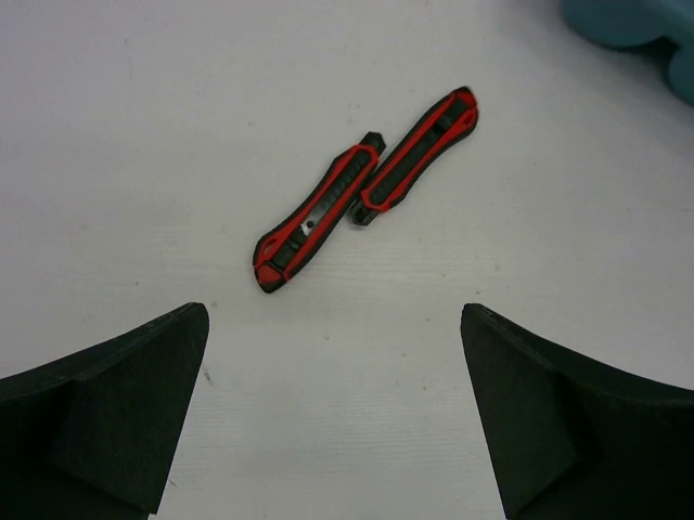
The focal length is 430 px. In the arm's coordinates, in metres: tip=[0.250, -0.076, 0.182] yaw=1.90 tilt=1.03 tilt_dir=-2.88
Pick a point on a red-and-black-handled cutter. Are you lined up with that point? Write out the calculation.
Red-and-black-handled cutter: at (449, 121)
Spot straight below the gripper: (314, 320)
Error right in the image ≈ 0.111 m
Error up in the image ≈ 0.166 m
Image right, in the arm's axes = (cos(yaw), sin(yaw)) = (cos(1.90), sin(1.90)) = (-0.323, 0.946)
Image up, in the arm's axes = (-sin(yaw), cos(yaw)) = (-0.946, -0.323)
Move = error right × image right + error up × image up = 0.111 × (-0.323, 0.946) + 0.166 × (-0.946, -0.323) = (-0.193, 0.051) m
New position = tip + move = (0.250, -0.076) + (-0.193, 0.051) = (0.057, -0.025) m
Distance to move = √((-0.193)² + 0.051²) = 0.200 m
Lined up (within 0.02 m)? 0.200 ≥ 0.02, so no
